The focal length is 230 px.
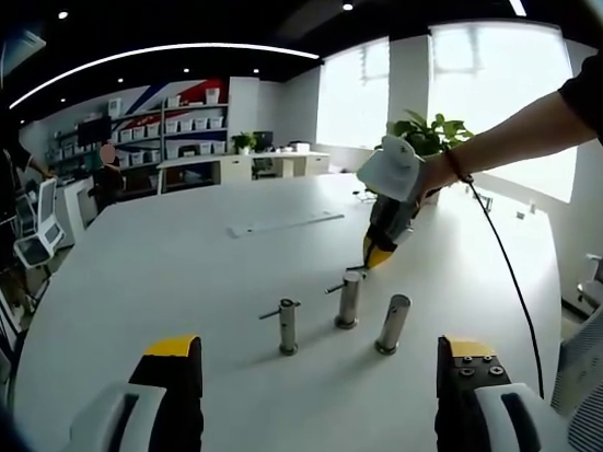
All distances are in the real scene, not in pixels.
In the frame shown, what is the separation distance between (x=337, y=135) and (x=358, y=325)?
4076mm

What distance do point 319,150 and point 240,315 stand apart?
14.479 feet

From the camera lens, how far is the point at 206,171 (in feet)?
14.368

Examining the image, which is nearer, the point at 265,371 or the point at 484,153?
the point at 265,371

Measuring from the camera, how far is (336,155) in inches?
156.12

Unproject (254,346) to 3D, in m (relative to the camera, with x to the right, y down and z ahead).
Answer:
(-0.049, 0.122, 0.211)

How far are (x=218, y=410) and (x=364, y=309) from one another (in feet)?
0.673

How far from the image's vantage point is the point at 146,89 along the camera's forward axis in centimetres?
358.5

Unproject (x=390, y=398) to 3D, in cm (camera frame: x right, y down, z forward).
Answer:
(7.5, 14.9, 14.9)

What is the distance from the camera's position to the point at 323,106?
4.086 metres

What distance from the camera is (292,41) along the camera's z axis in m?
3.348

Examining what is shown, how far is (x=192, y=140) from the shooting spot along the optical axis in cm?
433.2

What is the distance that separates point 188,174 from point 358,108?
11.181 ft

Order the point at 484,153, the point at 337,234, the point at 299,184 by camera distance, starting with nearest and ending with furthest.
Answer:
the point at 484,153 → the point at 337,234 → the point at 299,184

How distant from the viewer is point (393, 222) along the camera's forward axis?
313 mm

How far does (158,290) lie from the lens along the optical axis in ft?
0.929

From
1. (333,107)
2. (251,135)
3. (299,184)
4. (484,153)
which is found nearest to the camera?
(484,153)

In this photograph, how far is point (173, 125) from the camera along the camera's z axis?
13.098ft

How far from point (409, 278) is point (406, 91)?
2.981 metres

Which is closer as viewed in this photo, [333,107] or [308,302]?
[308,302]

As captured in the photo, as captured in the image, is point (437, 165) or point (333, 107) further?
point (333, 107)

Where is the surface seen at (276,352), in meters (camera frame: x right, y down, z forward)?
(-0.026, 0.125, 0.204)

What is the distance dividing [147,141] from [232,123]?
1.966 m
